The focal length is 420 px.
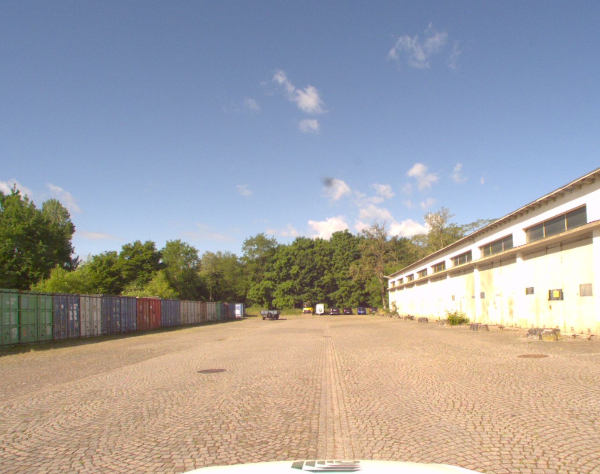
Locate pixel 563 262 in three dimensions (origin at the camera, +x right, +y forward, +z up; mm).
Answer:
(10752, 16613, -1041)

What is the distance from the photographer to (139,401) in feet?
23.9

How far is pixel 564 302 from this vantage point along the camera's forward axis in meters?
16.4

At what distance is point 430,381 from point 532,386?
1.83 m

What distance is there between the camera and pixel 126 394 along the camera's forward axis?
25.9 feet

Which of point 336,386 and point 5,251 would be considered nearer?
point 336,386

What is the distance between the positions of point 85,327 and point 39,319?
4.12 m

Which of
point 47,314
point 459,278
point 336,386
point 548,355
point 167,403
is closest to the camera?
point 167,403

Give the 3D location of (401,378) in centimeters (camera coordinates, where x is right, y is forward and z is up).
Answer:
(213, 830, -290)

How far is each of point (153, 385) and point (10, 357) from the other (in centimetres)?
1098

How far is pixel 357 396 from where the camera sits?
675 cm

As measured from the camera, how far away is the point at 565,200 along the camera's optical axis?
16385mm

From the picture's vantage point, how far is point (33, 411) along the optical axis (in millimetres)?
6871

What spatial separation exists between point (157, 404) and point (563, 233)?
15.8 m

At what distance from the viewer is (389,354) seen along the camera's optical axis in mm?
12548

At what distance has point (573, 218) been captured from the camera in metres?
16.1

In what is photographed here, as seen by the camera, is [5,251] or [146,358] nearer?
[146,358]

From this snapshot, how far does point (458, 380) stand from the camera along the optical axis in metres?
7.66

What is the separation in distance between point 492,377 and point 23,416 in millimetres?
8211

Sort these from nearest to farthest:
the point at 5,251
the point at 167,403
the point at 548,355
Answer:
1. the point at 167,403
2. the point at 548,355
3. the point at 5,251

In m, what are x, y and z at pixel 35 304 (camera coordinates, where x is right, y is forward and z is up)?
(-12.73, 20.78, -3.34)

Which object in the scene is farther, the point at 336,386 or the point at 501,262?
the point at 501,262

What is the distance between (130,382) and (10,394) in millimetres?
2303
